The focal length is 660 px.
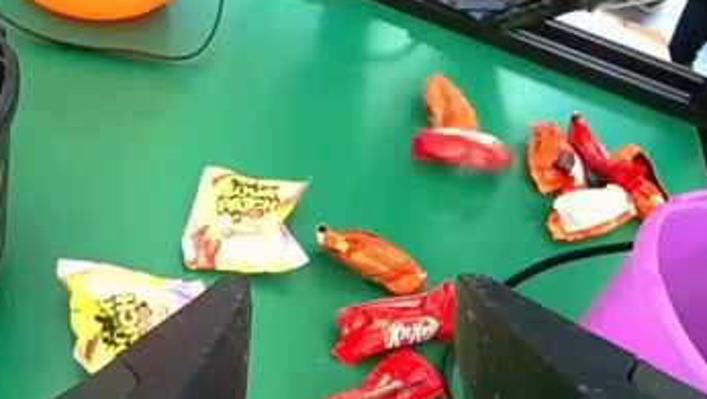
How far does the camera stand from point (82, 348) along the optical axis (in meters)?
0.306

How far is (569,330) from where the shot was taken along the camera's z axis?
0.085 m

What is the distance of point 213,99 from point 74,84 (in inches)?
3.94

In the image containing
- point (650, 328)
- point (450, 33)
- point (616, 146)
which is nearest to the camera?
point (650, 328)

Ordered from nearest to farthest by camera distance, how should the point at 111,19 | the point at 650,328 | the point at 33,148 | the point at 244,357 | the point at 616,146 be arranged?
1. the point at 244,357
2. the point at 650,328
3. the point at 33,148
4. the point at 111,19
5. the point at 616,146

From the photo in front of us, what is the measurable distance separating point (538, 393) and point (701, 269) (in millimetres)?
350

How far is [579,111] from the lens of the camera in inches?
24.80

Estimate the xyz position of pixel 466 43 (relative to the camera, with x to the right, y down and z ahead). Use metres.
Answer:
(0.106, -0.150, 0.653)

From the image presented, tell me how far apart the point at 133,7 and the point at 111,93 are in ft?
0.276

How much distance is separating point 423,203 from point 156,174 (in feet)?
0.619

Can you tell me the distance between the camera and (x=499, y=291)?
0.098m

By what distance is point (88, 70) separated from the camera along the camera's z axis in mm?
461

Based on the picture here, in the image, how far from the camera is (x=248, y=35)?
552 mm

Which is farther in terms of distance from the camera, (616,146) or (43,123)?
(616,146)

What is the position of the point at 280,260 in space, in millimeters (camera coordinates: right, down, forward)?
(-43, 35, 384)

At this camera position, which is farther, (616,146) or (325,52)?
(616,146)

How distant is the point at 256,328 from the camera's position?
1.209ft

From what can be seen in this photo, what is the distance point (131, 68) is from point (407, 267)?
0.251 m

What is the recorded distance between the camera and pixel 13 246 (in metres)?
0.349

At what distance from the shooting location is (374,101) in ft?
1.786

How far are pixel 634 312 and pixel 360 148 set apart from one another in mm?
244

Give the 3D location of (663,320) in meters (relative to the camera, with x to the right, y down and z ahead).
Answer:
(0.123, 0.048, 0.284)

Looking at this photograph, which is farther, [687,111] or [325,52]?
[687,111]
